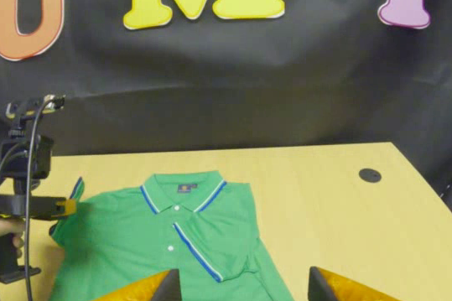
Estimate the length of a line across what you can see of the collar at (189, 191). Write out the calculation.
Real size: about 16.2 cm
Edge pixels: (143, 195), (220, 190)
Size in the image = sqrt((220 - 143)^2 + (195 - 190)^2) = 77 px
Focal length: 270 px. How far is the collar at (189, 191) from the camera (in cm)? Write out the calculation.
Distance = focal length * real size / size in the image = 270 * 16.2 / 77 = 56.8 cm
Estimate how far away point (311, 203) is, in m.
0.508
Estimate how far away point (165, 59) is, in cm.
55.0
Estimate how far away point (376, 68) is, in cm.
55.4
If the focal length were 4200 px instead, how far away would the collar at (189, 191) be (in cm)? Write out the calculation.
Distance = focal length * real size / size in the image = 4200 * 16.2 / 77 = 883.6 cm
